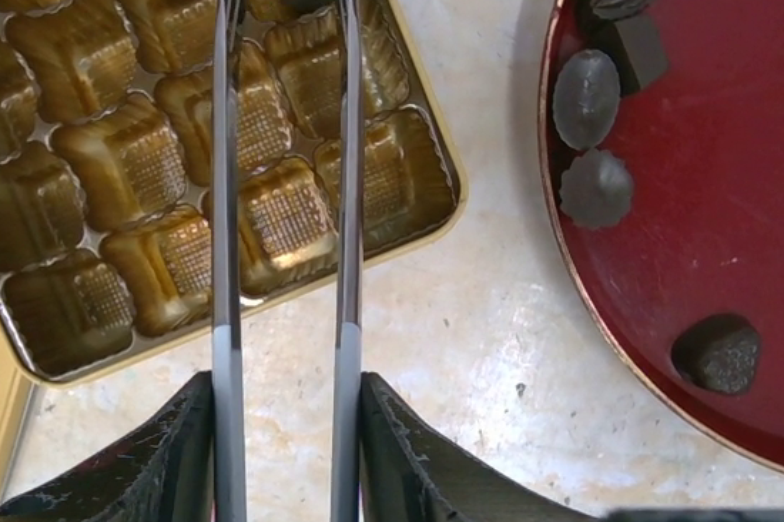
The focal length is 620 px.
Q: Suppose the gold tin seen at 43,49 gets nudged to the right in the picture; would it end up more centred?
A: yes
Q: To tow the gold tin seen at 43,49 closer to the centre of the photo, which side of it should the rope be tied to, right or left?
A: right
